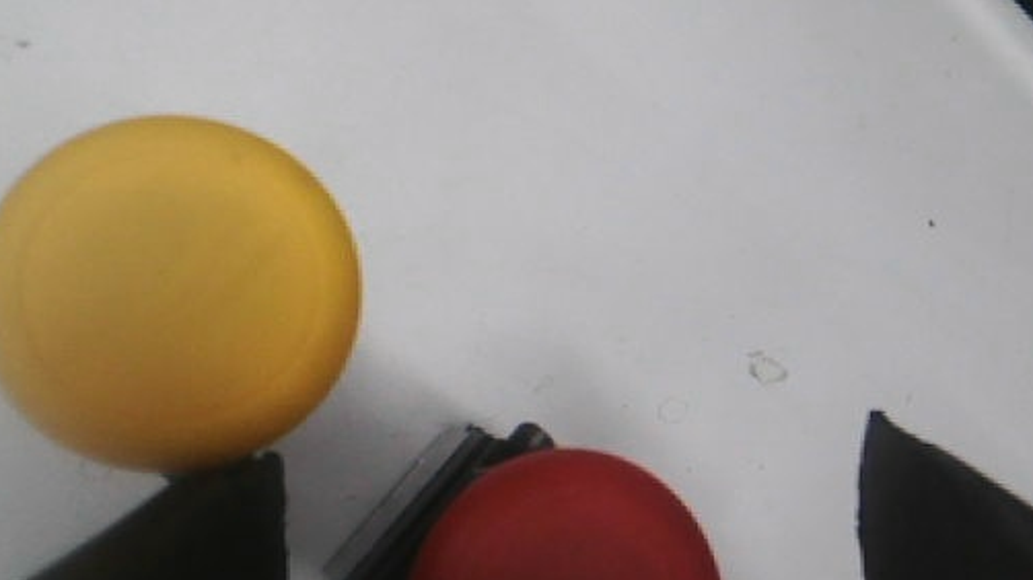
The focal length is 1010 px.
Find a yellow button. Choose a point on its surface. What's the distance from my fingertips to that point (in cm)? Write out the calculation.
Where the fingertips would meet: pixel (568, 571), depth ≈ 11.6 cm
Yellow button: pixel (169, 268), depth ≈ 10.7 cm
Ahead = object depth - fingertip depth = 10.7 - 11.6 = -0.9 cm
Right of the fingertips ≈ -4.2 cm
Down from the fingertips ≈ -3.5 cm
Distance = √(ahead² + right² + down²) = √((-0.9)² + (-4.2)² + (-3.5)²) = 5.5 cm
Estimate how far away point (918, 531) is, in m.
0.103
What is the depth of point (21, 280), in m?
0.103
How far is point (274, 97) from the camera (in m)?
0.188
